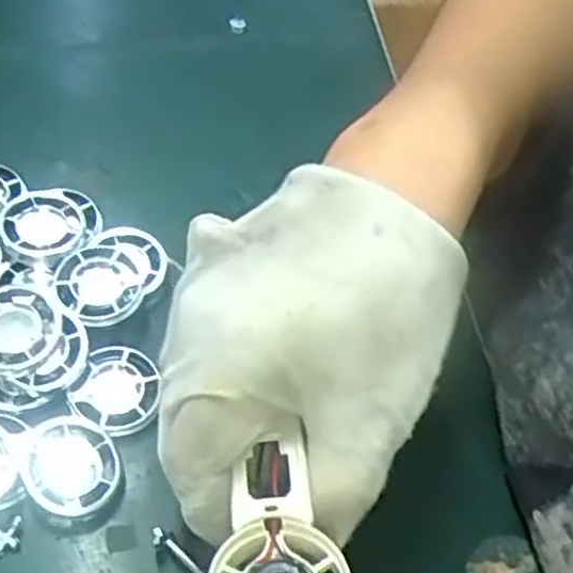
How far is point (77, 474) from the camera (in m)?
0.312
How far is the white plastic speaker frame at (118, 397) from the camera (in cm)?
33.1
